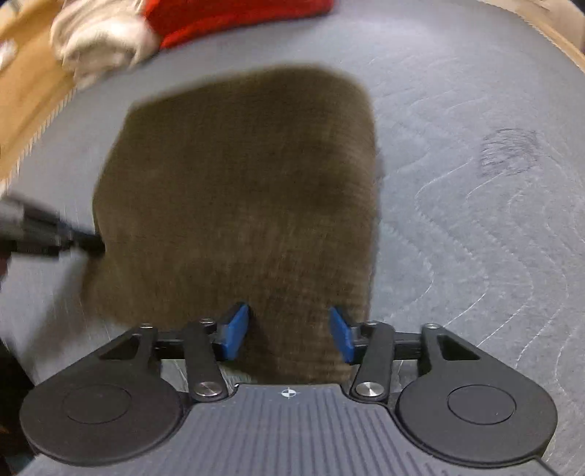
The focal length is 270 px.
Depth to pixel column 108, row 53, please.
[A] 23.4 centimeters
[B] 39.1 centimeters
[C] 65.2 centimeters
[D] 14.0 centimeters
C
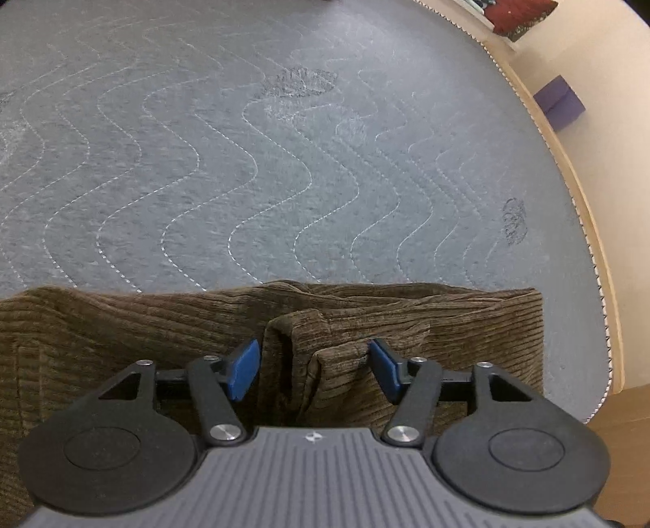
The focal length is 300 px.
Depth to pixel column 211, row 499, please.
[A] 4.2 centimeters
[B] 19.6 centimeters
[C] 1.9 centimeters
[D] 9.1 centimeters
A
